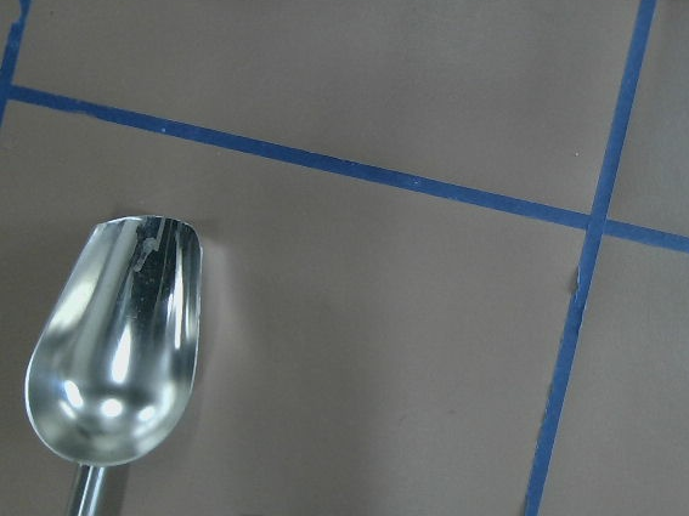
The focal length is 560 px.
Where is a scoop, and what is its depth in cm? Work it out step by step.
Position in the image: (109, 379)
Edge pixels: (69, 459), (185, 223)
Apparent size = √((185 - 69)² + (459 - 223)²) = 263 px
Physical size ≈ 15.0 cm
Depth = focal length · physical size / apparent size = 560 · 15.0 / 263 = 31.9 cm
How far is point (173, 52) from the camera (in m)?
0.371
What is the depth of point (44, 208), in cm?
37.3
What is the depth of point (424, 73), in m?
0.366
